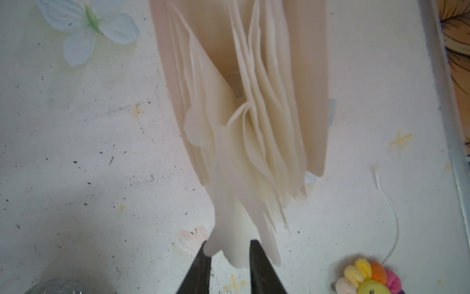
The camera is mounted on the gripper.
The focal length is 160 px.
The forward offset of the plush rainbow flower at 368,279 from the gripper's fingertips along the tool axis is 33 mm.
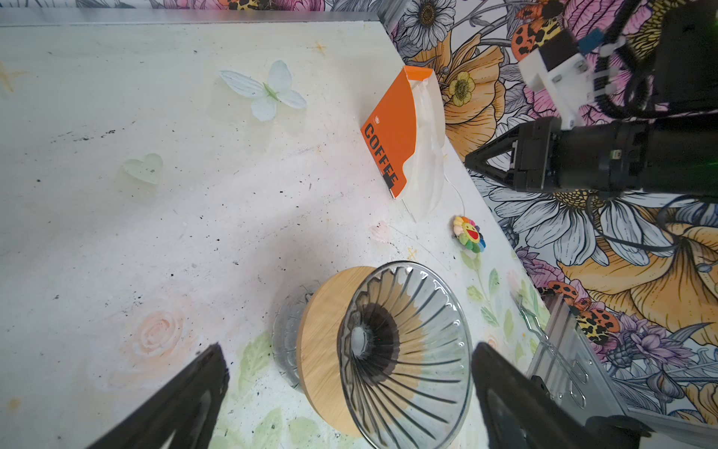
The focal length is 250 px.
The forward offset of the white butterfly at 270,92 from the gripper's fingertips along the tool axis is 347 mm.
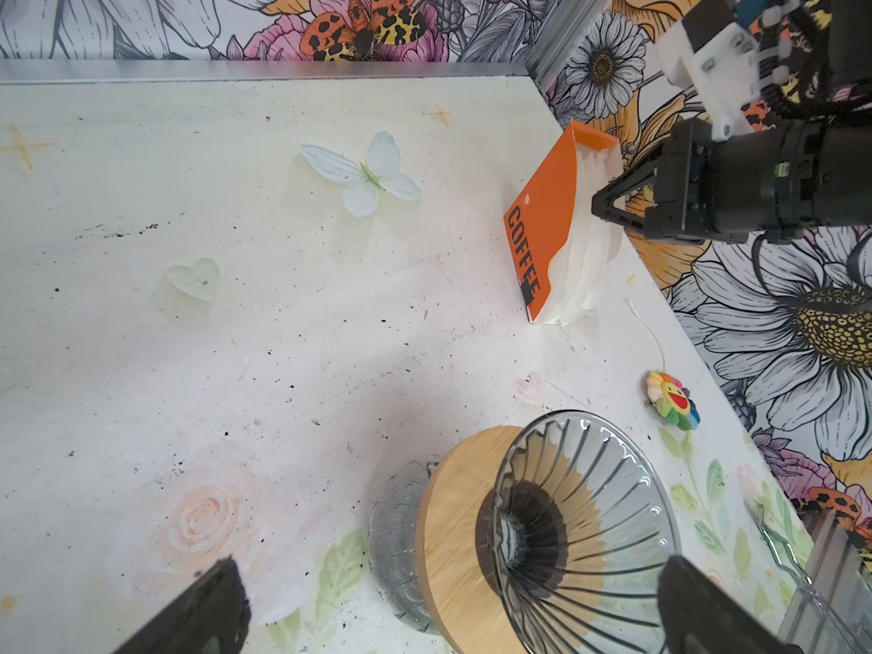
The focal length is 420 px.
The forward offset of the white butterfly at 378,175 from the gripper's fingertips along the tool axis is 392 mm.
